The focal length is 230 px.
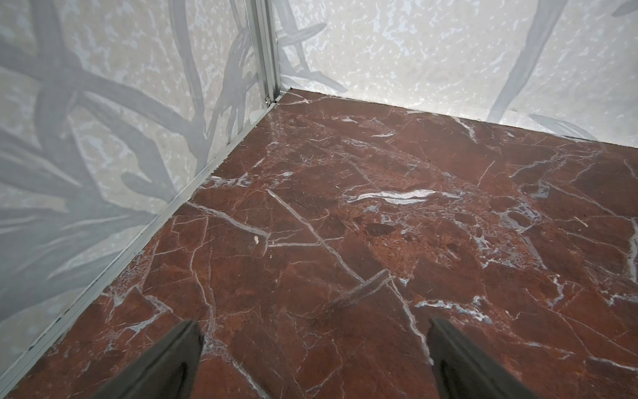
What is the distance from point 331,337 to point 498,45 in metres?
0.403

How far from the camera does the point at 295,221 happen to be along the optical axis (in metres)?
0.240

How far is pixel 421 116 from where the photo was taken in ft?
1.199

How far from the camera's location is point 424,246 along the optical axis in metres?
0.223

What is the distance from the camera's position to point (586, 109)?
1.108 feet

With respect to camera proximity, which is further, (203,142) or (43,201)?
(203,142)

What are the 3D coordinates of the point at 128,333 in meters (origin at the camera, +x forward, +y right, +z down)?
(0.173, -0.144, 0.095)

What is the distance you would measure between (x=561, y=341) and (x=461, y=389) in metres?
0.166

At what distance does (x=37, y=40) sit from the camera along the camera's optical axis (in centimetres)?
17.1

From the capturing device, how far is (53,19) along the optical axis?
0.581 feet

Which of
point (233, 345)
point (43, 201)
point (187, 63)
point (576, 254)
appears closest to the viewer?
point (233, 345)

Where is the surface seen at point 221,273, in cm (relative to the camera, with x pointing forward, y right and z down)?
(20.4, -8.6, 6.1)

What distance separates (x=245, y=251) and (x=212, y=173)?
0.117 meters

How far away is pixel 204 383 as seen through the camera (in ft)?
0.509

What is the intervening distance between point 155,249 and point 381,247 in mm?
214

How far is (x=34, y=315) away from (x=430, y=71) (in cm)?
54.3

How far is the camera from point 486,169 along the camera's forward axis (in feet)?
0.956

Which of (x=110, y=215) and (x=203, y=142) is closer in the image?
(x=110, y=215)

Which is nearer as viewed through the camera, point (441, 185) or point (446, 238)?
point (446, 238)

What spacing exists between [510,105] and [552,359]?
1.096ft

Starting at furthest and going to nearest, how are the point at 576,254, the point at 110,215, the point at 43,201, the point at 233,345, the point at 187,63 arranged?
the point at 187,63
the point at 110,215
the point at 576,254
the point at 43,201
the point at 233,345

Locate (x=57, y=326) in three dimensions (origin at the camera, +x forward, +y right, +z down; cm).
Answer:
(21.8, -25.1, 11.4)

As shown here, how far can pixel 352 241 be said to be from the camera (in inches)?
8.89
